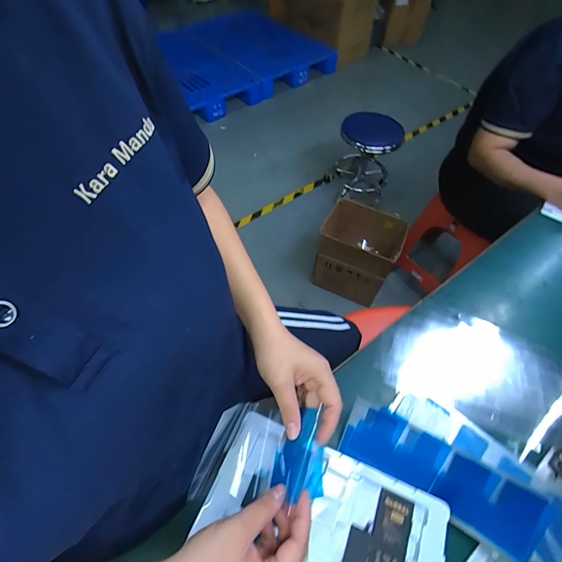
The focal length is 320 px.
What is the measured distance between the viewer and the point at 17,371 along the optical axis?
0.491 feet

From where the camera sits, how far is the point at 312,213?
152.5 cm

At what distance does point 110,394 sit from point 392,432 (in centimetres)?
43.0

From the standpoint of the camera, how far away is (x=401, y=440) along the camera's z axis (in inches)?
18.50

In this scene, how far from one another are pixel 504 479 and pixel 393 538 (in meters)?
0.17

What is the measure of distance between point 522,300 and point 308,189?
4.216 ft

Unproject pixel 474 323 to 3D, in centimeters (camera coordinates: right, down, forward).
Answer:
(39.6, 8.8, 64.9)

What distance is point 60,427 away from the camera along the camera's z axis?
16.6 cm

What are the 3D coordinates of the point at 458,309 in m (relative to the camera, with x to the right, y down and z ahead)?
(0.357, 0.058, 0.637)

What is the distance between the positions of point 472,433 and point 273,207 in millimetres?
1480

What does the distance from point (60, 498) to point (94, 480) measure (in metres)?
0.02

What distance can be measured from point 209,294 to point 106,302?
84 millimetres

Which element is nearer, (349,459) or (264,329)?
(264,329)

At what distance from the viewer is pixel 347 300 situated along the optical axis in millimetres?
1431

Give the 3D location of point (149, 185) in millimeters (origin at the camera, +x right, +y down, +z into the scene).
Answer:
(-84, -61, 202)

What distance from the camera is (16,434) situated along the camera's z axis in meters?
0.15

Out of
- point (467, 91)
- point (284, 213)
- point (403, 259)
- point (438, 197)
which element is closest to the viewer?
point (438, 197)

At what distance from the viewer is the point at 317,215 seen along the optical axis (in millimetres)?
1503

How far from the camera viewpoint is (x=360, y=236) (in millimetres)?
1413

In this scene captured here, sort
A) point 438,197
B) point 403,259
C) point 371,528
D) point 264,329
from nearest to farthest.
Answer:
point 264,329 < point 371,528 < point 438,197 < point 403,259

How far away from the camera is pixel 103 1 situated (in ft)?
0.59

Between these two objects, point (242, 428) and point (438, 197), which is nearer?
point (242, 428)

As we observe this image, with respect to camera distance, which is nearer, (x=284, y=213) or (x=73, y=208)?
(x=73, y=208)
